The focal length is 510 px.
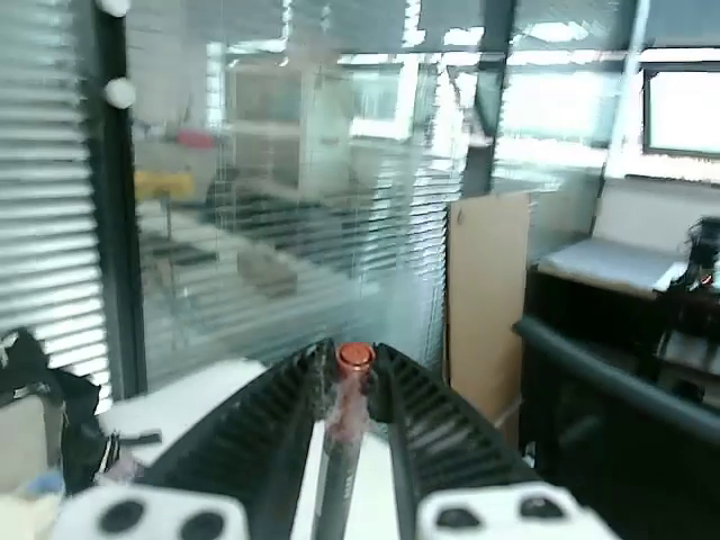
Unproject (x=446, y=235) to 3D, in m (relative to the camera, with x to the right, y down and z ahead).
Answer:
(0.162, -0.075, 1.099)

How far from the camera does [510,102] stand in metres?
1.23

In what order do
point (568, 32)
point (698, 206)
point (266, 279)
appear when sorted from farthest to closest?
point (698, 206) → point (568, 32) → point (266, 279)

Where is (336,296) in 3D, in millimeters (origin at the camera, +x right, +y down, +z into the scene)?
(-68, 52, 1002)

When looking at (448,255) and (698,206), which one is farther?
(698,206)

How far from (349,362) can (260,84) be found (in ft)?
2.29

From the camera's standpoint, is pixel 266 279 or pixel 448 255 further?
pixel 448 255

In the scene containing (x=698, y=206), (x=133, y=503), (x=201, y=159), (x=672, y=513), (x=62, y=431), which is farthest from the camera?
(x=698, y=206)

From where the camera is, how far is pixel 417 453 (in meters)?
0.09

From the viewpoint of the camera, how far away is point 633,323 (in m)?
1.55

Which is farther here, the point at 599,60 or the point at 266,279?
the point at 599,60

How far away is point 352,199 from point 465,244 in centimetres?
32.3

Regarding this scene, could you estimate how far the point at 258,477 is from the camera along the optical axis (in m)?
0.08

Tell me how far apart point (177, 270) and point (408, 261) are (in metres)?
0.53

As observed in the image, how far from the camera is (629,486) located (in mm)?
604

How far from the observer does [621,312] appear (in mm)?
1559

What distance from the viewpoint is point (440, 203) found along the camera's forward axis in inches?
45.17

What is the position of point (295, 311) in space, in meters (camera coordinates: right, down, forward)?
(-0.140, 0.075, 0.934)

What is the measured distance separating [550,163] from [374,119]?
0.73m

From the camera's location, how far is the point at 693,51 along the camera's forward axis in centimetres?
158.7

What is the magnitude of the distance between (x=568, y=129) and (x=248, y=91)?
42.64 inches

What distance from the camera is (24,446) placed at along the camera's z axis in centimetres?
43.5

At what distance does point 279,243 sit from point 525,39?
0.81m
